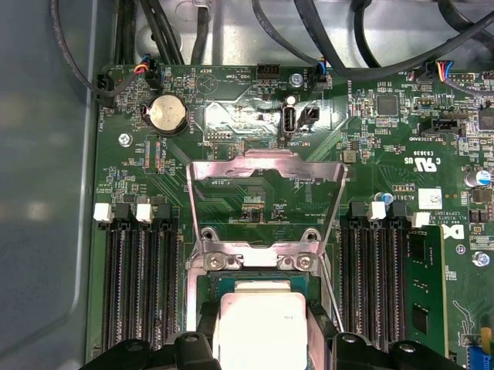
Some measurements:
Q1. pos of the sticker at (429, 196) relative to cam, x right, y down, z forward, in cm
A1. (10.2, 0.5, 16.8)

